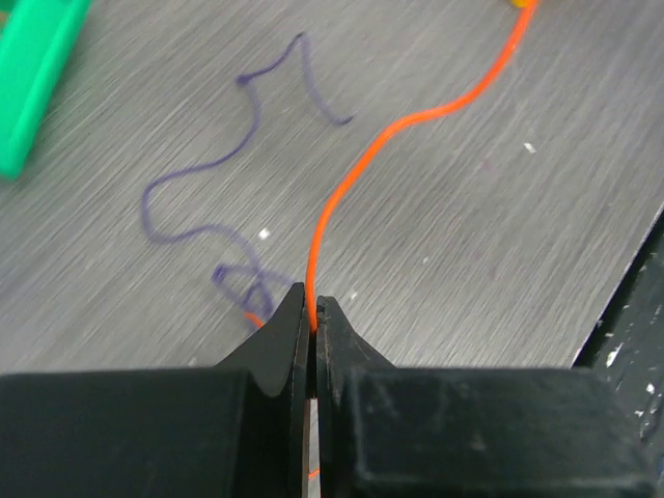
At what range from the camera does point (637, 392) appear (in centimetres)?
26.8

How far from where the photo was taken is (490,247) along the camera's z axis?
278 mm

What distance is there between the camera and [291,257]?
0.258 m

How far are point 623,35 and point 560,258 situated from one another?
0.194 metres

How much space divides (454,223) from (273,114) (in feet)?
0.434

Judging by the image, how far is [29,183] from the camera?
24.7 centimetres

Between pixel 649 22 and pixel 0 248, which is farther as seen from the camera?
pixel 649 22

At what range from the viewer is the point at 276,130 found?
27.8 cm

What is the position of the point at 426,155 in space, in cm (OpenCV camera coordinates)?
(6.1, -6.0, 28.9)

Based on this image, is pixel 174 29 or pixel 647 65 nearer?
pixel 174 29

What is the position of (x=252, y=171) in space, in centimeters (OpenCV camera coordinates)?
(-4.8, -4.6, 26.9)

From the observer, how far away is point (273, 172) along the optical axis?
0.270m

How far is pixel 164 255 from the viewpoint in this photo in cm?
24.8

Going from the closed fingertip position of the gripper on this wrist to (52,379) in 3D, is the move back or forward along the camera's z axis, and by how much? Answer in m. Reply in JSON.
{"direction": "back", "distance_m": 0.116}

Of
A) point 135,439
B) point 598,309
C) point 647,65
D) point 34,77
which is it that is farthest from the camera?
point 647,65

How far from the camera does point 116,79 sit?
0.271m

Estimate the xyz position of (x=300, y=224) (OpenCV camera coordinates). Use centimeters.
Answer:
(-1.9, -1.4, 26.4)

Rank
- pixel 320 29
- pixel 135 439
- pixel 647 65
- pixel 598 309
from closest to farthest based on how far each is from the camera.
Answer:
pixel 135 439, pixel 598 309, pixel 320 29, pixel 647 65

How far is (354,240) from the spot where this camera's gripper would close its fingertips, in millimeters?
122

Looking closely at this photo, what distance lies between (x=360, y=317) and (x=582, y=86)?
23.6cm

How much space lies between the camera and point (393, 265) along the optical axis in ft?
0.873

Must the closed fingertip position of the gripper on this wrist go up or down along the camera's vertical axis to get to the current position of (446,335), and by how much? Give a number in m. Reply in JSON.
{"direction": "down", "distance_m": 0.031}

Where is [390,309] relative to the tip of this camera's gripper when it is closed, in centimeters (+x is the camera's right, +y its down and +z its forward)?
(4.0, 1.6, 11.0)

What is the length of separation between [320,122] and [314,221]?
0.217 ft

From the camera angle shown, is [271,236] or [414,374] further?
[271,236]

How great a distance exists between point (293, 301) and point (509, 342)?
0.595 feet

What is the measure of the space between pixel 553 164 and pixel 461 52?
10.1 centimetres
